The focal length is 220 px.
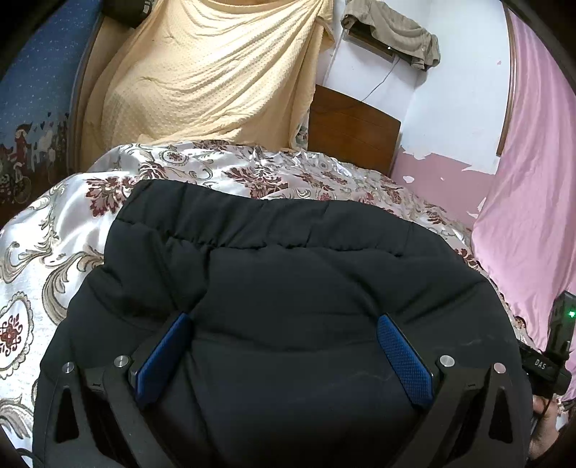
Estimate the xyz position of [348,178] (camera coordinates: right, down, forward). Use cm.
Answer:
(32.2, -37.2, 105.4)

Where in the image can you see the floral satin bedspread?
(54, 230)

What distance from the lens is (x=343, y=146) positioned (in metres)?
1.338

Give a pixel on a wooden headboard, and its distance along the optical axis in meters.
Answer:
(353,130), 1.293 meters

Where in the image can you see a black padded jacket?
(288,274)

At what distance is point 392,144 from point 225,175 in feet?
4.792

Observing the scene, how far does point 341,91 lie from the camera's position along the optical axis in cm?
120.5

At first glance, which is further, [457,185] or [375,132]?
[375,132]

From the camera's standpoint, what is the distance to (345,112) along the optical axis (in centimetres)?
122.7

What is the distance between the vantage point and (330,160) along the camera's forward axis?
1.152 meters

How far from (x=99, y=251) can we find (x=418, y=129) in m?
1.795

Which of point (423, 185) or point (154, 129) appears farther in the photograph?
point (423, 185)

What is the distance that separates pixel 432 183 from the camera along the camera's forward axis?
43.74 inches

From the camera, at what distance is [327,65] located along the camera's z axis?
1101mm

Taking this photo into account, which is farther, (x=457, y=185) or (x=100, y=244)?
(x=457, y=185)

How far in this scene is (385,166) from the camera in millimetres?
1452

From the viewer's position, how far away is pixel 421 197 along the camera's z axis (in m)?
1.097

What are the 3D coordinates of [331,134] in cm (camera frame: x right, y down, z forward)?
(30.4, -77.0, 128.7)

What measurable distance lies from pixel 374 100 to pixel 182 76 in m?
1.269

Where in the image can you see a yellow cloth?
(202,76)

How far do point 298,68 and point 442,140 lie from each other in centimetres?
99.4

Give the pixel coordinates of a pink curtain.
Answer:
(533, 187)
